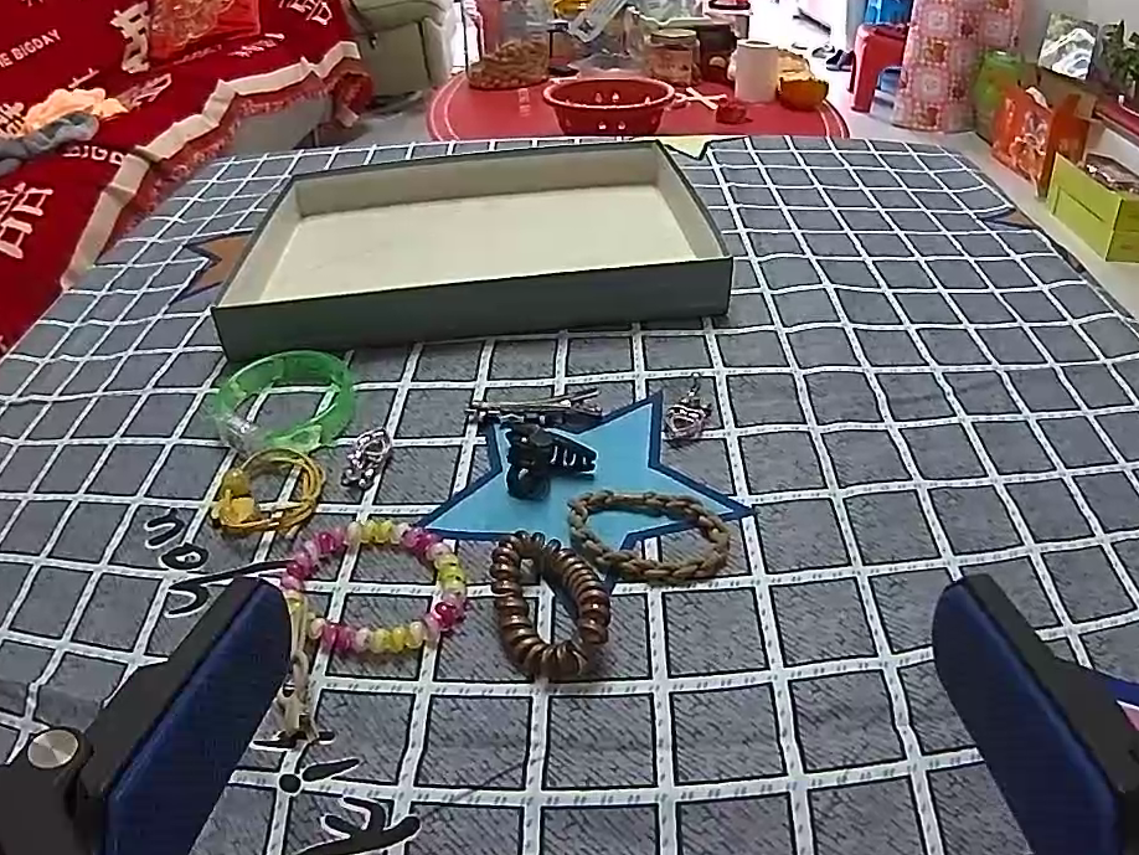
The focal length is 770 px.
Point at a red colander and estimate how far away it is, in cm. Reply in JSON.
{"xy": [598, 111], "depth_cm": 95.1}
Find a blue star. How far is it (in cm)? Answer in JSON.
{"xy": [625, 447], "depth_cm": 33.4}
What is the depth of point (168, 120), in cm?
133.8
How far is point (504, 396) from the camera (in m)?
0.366
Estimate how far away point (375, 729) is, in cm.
21.9
